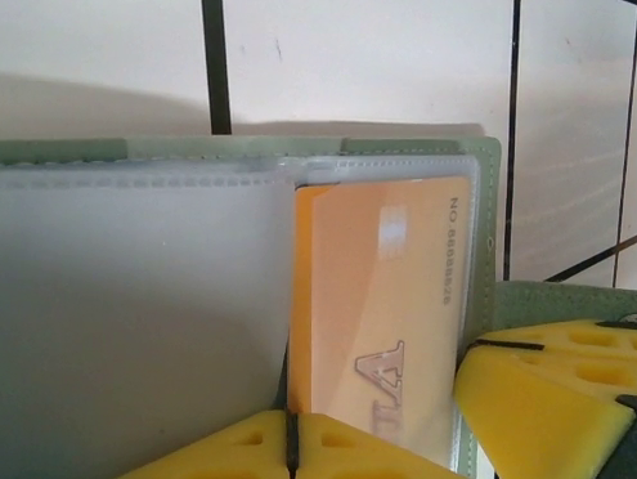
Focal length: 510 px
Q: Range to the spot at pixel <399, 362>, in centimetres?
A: 11.3
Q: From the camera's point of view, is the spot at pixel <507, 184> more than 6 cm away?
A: Yes
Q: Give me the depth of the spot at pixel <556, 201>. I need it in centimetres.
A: 17.9
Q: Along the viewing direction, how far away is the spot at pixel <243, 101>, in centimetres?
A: 8.6
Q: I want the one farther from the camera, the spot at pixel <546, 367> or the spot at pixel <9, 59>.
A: spot at pixel <546, 367>
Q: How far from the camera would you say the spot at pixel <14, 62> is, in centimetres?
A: 6.2
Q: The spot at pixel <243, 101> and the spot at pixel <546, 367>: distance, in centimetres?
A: 8.6
